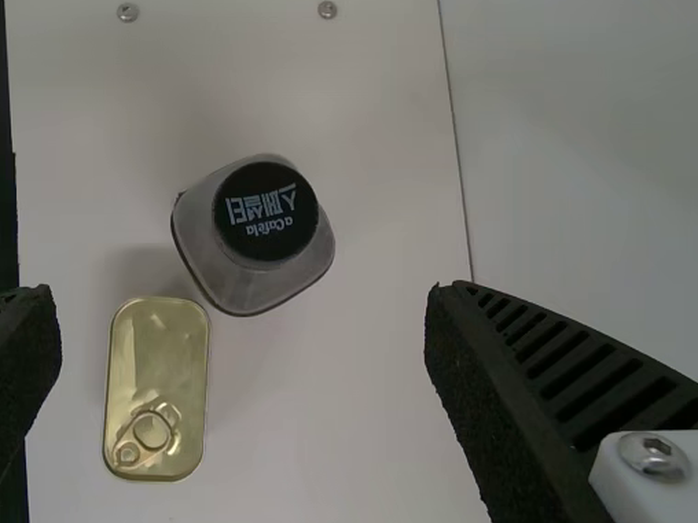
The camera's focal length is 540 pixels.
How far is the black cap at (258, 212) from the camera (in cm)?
19.5
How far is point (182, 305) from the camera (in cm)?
30.3
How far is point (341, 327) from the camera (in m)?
0.363
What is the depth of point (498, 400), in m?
0.080
